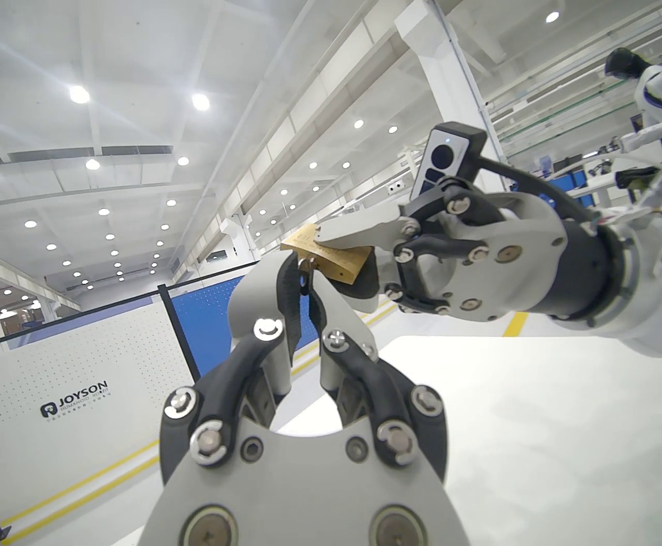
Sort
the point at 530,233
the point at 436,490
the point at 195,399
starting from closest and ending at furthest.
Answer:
1. the point at 436,490
2. the point at 195,399
3. the point at 530,233

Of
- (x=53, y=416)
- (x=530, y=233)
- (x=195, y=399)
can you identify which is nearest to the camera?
(x=195, y=399)

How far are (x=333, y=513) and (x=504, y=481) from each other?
0.319 metres

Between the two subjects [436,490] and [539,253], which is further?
[539,253]

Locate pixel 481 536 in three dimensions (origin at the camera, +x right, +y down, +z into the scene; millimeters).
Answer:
(154, 238, 200)

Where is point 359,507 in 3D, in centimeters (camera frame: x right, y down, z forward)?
(1.0, 4.9, 5.0)

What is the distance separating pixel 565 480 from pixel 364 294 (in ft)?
0.916

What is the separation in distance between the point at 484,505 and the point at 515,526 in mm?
34

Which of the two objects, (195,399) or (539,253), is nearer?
(195,399)

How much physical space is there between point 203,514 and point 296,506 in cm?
2.0

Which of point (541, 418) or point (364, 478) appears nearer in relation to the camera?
point (364, 478)

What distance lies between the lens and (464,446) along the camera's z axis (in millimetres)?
303

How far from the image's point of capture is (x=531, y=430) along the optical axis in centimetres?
27.7

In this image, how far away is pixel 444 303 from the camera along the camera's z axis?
0.153m

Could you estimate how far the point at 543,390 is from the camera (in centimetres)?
32.6

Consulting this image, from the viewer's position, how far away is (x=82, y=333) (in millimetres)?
1595

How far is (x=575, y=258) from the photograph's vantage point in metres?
0.132

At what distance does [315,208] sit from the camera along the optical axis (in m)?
6.763

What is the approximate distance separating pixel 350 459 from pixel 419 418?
26 mm

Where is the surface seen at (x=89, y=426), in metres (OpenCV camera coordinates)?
(-1.542, 1.038, 1.572)

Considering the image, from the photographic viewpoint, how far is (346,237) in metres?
0.149

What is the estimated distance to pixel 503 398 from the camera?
0.347 m
